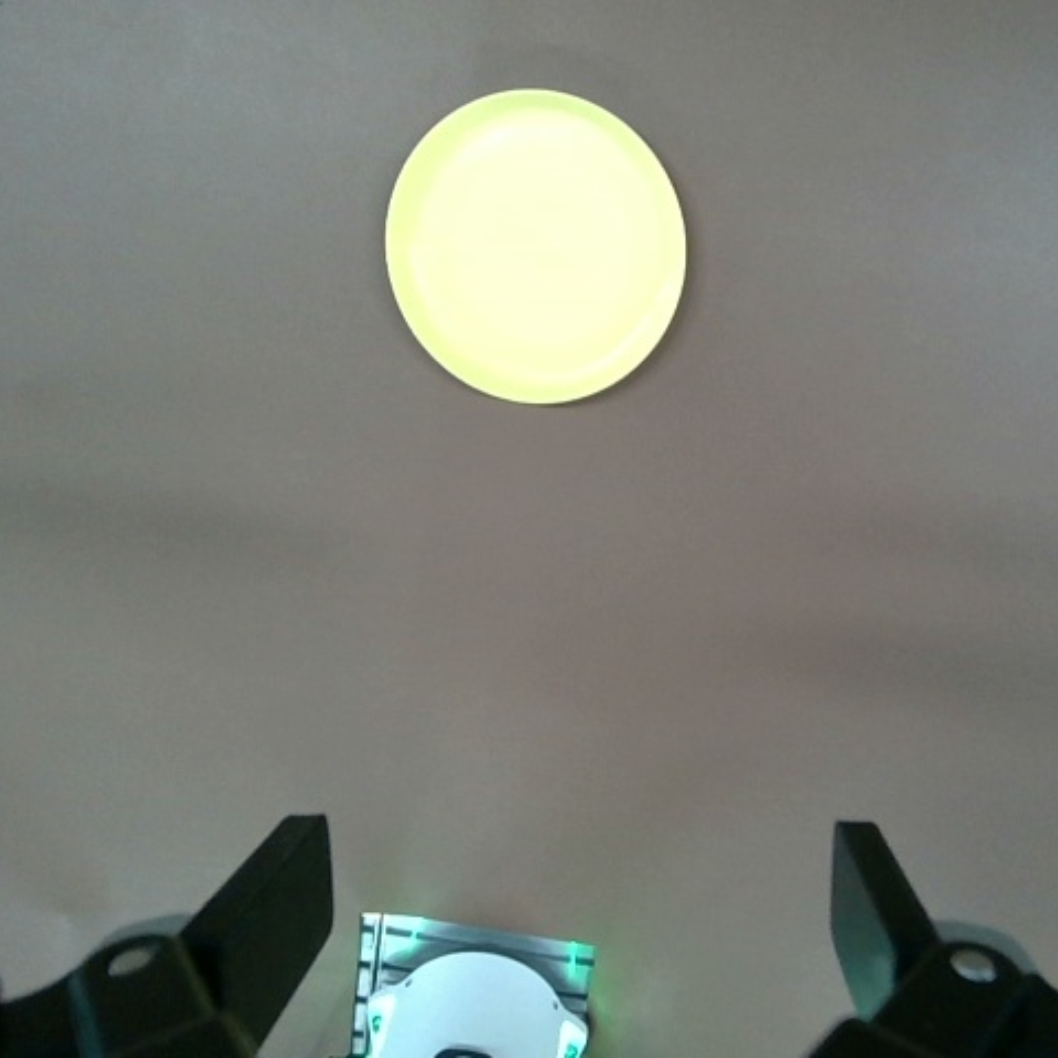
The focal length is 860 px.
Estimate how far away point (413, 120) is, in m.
0.52
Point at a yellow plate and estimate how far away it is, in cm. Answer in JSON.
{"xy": [536, 230], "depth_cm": 53.4}
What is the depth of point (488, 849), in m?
0.68
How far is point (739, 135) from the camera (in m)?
0.52
